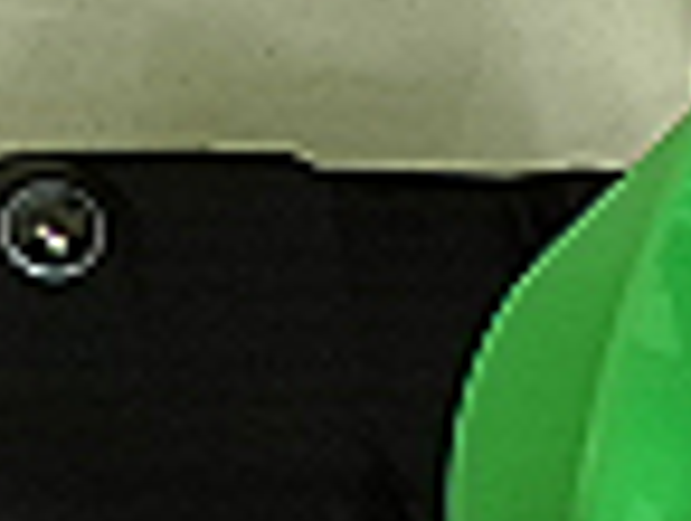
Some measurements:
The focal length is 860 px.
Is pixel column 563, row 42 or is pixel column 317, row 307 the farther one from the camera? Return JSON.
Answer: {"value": "pixel column 563, row 42"}
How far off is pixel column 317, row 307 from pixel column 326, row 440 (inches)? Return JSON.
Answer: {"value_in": 3.2}
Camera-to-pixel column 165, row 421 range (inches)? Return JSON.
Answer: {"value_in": 18.5}
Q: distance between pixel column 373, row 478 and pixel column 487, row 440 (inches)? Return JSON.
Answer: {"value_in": 13.6}
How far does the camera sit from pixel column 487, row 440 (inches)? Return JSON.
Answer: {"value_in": 5.9}
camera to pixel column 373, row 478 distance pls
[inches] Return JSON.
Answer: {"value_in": 19.0}
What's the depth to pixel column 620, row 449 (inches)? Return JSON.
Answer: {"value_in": 6.9}
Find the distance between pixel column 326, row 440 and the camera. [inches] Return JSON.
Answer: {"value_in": 19.2}
